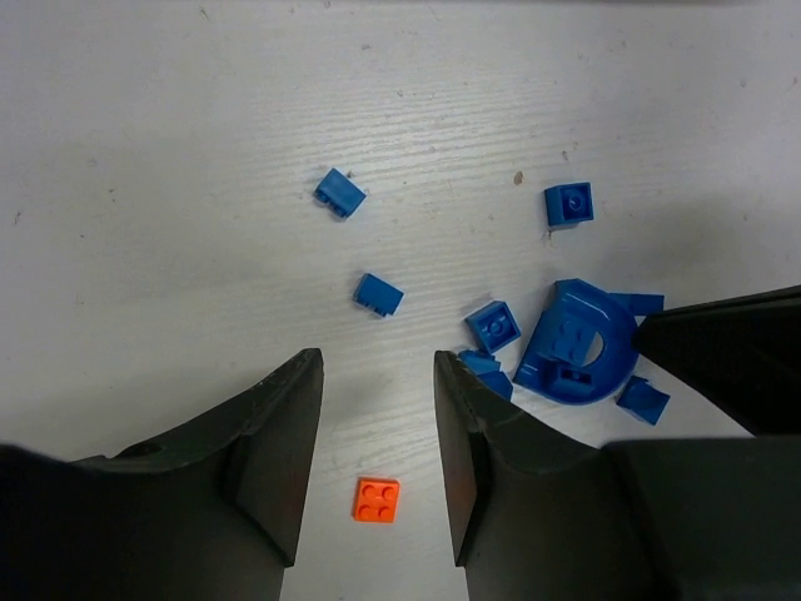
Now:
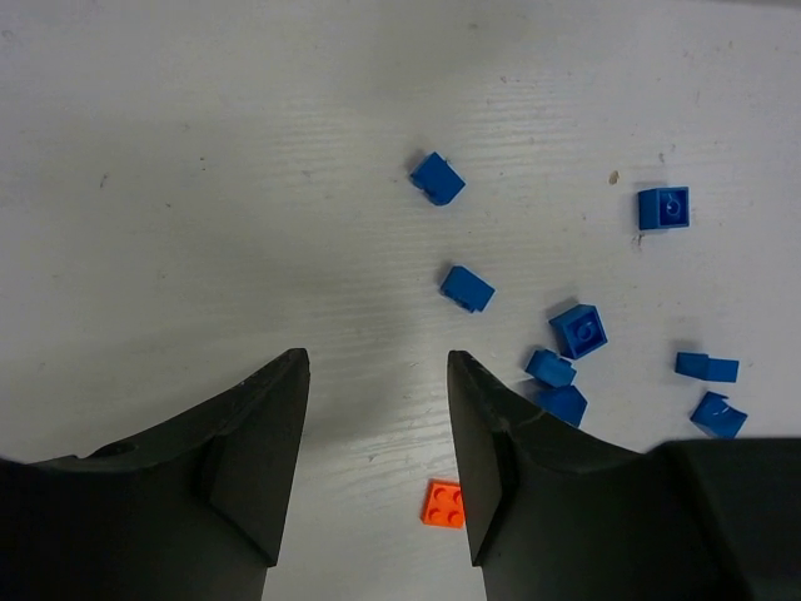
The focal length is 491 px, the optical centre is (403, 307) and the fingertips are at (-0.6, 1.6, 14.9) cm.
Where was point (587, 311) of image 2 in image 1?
[498, 307]
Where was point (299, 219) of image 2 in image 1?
[210, 240]
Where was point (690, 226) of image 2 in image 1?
[596, 218]
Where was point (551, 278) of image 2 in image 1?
[462, 278]
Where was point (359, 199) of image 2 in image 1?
[266, 217]
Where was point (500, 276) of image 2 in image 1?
[409, 280]
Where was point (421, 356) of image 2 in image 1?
[339, 361]
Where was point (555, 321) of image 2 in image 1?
[469, 318]
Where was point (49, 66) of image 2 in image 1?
out of view
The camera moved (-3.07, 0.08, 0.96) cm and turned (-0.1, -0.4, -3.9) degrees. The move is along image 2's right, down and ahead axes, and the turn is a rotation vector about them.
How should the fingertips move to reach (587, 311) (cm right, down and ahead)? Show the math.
Match in image 1: (498, 307)
Lens distortion: small
Without the rotation = (498, 307) rotated by (0.1, 0.4, 3.9) degrees = (501, 313)
Disparity in x = 501 - 587 = -86 px
Pixels from centre = 501 - 403 = 98 px
Depth = (focal length * move right - pixels from centre * move ahead) / disparity = (491 * (-3.07) - 98 * 0.96) / (-86) = (-1507.37 - 94.08) / (-86) = -1601.45 / (-86) = 18.6 cm
Right of the camera = (x - centre x) * depth / focal length = (587 - 403) * 18.6 / 491 = 7.0 cm
Down from the camera = (y - centre y) * depth / focal length = (311 - 307) * 18.6 / 491 = 0.2 cm
From the fingertips = (right, down, depth) - fingertips = (7.0, 0.2, 18.6) - (-0.6, 1.6, 14.9) = (7.6, -1.4, 3.7) cm
Is that point where the fingertips would close? no
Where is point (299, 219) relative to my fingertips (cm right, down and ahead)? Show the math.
Match in image 1: (210, 240)
Lens distortion: small
Without the rotation = (210, 240) rotated by (0.1, 0.4, 3.9) degrees = (219, 226)
Disparity in x = 219 - 299 = -80 px
Pixels from centre = 219 - 403 = -184 px
Depth = (focal length * move right - pixels from centre * move ahead) / disparity = (491 * (-3.07) - (-184) * 0.96) / (-80) = (-1507.37 - (-176.64)) / (-80) = -1330.73 / (-80) = 16.6 cm
Right of the camera = (x - centre x) * depth / focal length = (299 - 403) * 16.6 / 491 = -3.5 cm
Down from the camera = (y - centre y) * depth / focal length = (219 - 307) * 16.6 / 491 = -3.0 cm
From the fingertips = (right, down, depth) - fingertips = (-3.5, -3.0, 16.6) - (-0.6, 1.6, 14.9) = (-2.9, -4.6, 1.7) cm
Is that point where the fingertips would close? no
